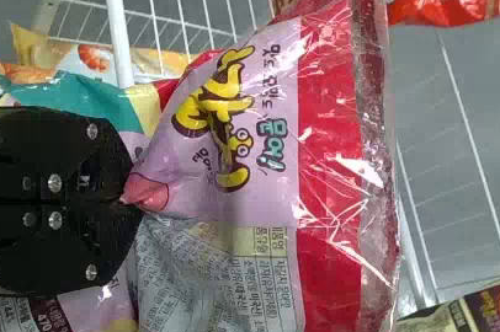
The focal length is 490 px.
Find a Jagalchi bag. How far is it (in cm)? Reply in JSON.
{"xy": [328, 153], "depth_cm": 14.6}
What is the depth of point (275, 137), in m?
0.145
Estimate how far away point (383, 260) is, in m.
0.140
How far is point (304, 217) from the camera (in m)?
0.141
